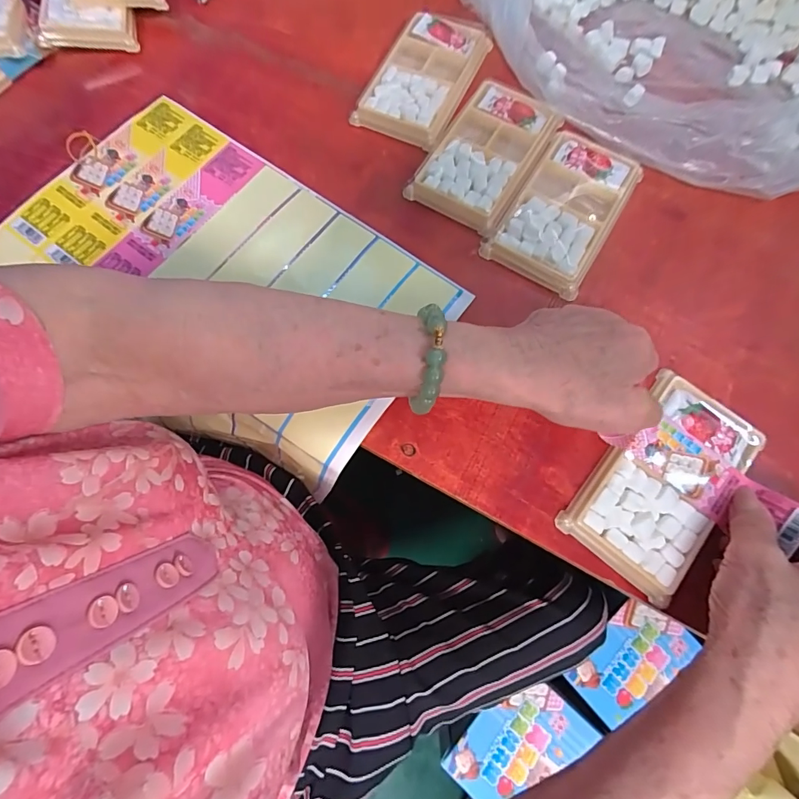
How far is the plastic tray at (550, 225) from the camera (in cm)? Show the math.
Opposite edges: (595, 143), (523, 276)
Physical span ≈ 12.0 cm
Span in pixels = √((595 − 523)² + (276 − 143)²) = 151 px
Focal length ≈ 430 px
Depth = focal length × physical span ÷ span in pixels = 430 × 12.0 ÷ 151 = 34.2 cm
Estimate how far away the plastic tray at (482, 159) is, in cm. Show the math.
Opposite edges: (521, 92), (443, 214)
Physical span ≈ 11.9 cm
Span in pixels = √((521 − 443)² + (214 − 92)²) = 145 px
Depth = focal length × physical span ÷ span in pixels = 430 × 11.9 ÷ 145 = 35.3 cm
